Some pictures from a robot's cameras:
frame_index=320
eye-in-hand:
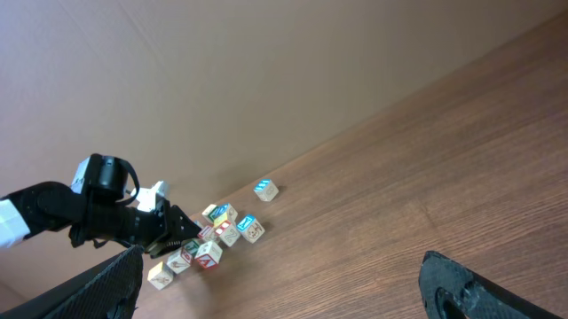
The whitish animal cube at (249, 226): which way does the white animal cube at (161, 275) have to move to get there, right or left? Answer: Right.
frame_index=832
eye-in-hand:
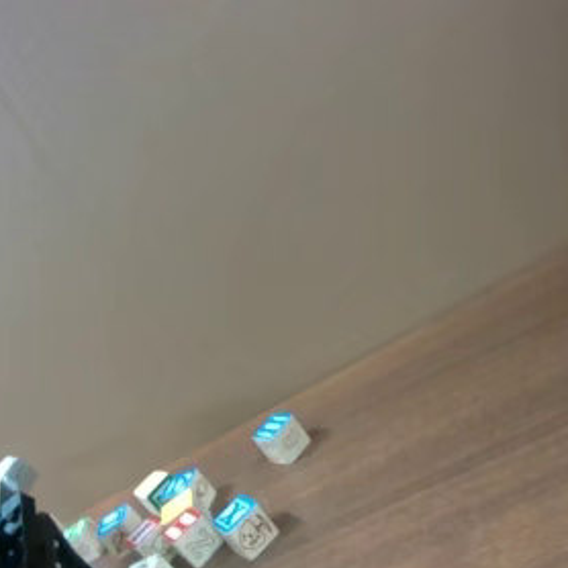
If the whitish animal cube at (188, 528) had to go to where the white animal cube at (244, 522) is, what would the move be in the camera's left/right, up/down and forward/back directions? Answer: 44 mm right; 12 mm up; 30 mm back.
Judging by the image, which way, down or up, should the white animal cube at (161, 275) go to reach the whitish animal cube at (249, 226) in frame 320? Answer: Up.
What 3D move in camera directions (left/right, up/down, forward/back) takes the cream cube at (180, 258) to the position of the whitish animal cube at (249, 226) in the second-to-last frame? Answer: 129 mm right; 70 mm up; 52 mm back.
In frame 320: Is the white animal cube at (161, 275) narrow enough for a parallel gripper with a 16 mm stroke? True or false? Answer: False.
